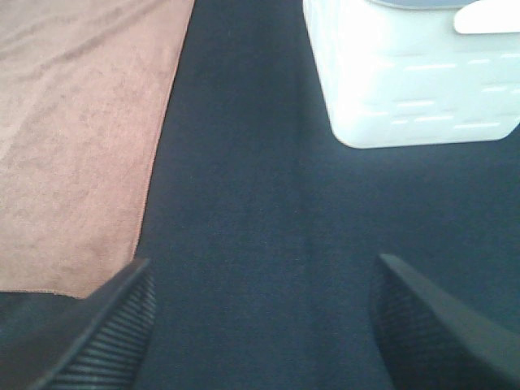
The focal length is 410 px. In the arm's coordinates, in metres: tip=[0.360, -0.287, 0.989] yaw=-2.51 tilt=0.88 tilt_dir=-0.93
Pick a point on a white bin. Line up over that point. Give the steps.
White bin: pixel (409, 73)
Spot straight below the gripper: (259, 369)
Gap right in the picture ≈ 0.136 m
Gap up in the picture ≈ 0.232 m
Picture right, in the arm's axes = (cos(yaw), sin(yaw)) = (cos(-2.51), sin(-2.51)) = (-0.807, -0.590)
Picture up, in the arm's axes = (-sin(yaw), cos(yaw)) = (0.590, -0.807)
Move = gap right × picture right + gap up × picture up = 0.136 × (-0.807, -0.590) + 0.232 × (0.590, -0.807) = (0.027, -0.267) m
Goal = tip + move = (0.360, -0.287) + (0.027, -0.267) = (0.387, -0.554) m
Length of the move = √(0.027² + (-0.267)²) = 0.268 m
Lined up already (within 0.02 m)? 0.268 ≥ 0.02, so no
